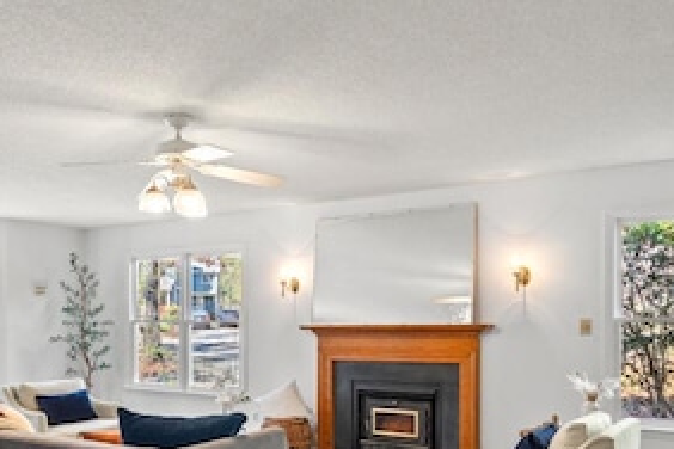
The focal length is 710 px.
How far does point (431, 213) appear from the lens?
6417mm

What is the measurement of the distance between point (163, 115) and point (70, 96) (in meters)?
0.53

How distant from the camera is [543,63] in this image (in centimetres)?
355

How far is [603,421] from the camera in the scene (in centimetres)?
386

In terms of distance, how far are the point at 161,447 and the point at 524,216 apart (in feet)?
12.9

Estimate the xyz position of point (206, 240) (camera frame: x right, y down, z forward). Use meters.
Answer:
(-1.45, 0.18, 7.71)

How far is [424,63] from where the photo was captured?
3.47 m

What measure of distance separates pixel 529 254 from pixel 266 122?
2760 mm

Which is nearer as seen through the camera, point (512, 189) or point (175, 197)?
point (175, 197)

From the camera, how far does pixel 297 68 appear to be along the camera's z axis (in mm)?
3447

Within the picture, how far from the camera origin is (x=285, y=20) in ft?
9.62

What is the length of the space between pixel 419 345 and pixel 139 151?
2.92 metres

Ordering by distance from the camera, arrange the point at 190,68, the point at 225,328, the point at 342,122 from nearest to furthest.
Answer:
the point at 190,68 < the point at 342,122 < the point at 225,328

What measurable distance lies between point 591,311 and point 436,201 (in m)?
1.61

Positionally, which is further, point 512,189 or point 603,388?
point 512,189

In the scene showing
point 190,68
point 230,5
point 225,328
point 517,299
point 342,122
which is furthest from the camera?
point 225,328

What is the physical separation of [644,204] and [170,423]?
408cm

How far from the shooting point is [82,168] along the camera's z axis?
5.32 meters

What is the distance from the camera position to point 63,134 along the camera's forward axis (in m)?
4.40

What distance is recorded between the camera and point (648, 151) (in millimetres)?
5333

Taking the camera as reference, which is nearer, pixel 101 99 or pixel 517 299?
pixel 101 99

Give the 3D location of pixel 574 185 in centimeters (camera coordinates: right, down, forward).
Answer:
(183, -27, 592)

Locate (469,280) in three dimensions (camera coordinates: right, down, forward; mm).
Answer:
(1090, 500, 6136)
